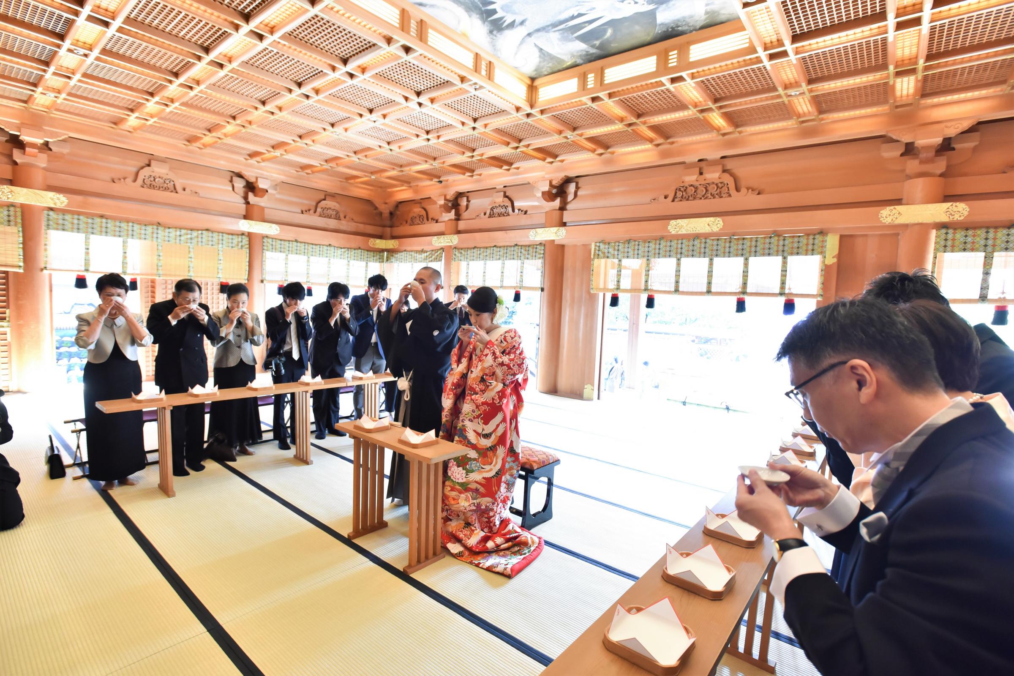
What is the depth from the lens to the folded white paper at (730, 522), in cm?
189.6
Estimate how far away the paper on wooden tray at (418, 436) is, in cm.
275.8
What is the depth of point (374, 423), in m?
3.08
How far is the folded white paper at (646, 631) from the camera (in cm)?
124.6
